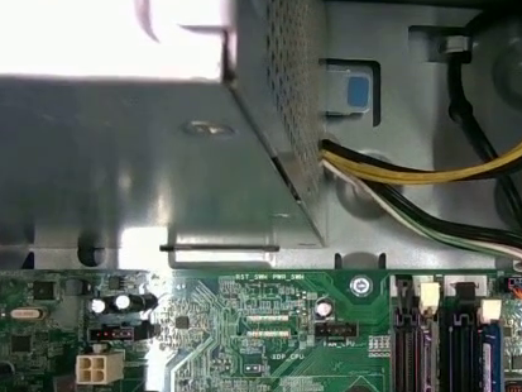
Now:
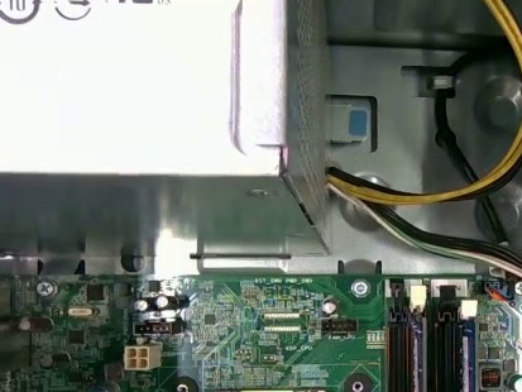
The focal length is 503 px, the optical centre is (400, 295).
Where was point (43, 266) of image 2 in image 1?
out of view
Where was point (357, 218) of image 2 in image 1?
[357, 203]
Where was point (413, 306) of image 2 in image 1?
[424, 307]
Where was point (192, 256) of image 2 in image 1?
[163, 247]
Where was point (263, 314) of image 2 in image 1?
[245, 316]
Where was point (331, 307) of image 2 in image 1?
[326, 309]
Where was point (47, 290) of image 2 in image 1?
out of view
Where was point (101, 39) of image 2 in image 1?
out of view
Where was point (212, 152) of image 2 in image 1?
[102, 38]
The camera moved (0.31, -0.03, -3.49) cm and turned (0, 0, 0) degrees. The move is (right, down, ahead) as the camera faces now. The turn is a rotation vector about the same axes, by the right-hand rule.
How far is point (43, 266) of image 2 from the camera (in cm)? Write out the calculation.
Match in image 1: out of view, so can't triangulate
Depth by eye ≈ 21.5 cm
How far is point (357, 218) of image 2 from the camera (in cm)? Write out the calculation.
Match in image 1: (357, 203)
Lens distortion: small
Corrected for the turn = (357, 203) rotated by (0, 0, 0) degrees = (357, 203)
Shift in y = 203 - 218 = -15 px
Pixels from centre = 203 - 295 = -92 px
Depth = (focal length * move down - pixels from centre * move ahead) / shift = (503 * (-0.03) - (-92) * (-3.49)) / (-15) = (-15.09 - 321.08) / (-15) = -336.17 / (-15) = 22.4 cm
